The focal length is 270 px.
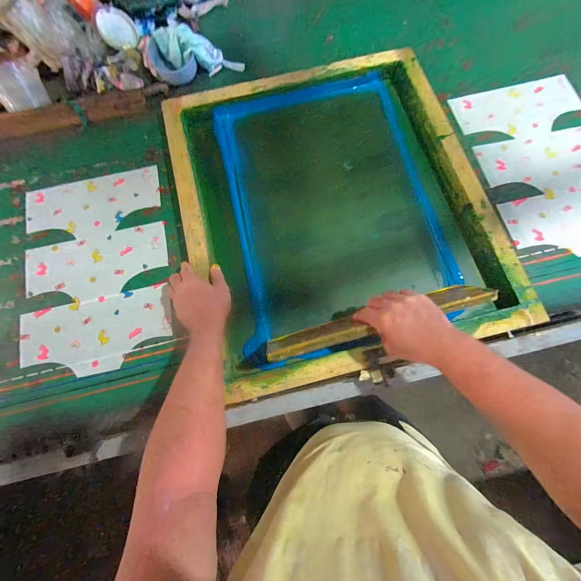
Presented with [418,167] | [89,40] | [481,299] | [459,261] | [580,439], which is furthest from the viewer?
[89,40]

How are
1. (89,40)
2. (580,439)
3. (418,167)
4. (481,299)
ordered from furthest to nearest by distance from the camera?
1. (89,40)
2. (418,167)
3. (481,299)
4. (580,439)

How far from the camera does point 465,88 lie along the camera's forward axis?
31.95 inches

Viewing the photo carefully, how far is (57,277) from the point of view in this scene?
599 mm

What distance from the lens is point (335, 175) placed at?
2.085 ft

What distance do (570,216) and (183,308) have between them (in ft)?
2.806

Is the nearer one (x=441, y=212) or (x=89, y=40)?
(x=441, y=212)

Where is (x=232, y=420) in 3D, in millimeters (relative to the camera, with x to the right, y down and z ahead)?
(-110, 249, 512)

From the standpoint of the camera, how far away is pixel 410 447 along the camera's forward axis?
0.376 meters

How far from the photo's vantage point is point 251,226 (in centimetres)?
61.0

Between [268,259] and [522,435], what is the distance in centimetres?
48.1

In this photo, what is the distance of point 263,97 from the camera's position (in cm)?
66.8

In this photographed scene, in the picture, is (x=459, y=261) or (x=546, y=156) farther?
(x=546, y=156)

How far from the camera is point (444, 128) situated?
61.4 cm

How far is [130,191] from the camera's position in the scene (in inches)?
25.63

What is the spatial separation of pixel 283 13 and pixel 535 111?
79.2 centimetres

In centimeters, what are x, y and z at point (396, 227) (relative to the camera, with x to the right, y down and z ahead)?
(24.1, -14.3, 60.8)

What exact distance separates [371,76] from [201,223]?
56.5 centimetres

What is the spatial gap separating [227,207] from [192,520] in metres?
0.581

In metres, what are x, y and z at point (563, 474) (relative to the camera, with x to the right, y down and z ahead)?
(0.282, 0.189, 0.275)

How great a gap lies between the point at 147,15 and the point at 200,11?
0.157m

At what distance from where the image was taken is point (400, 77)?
0.669 m

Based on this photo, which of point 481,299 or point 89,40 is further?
point 89,40
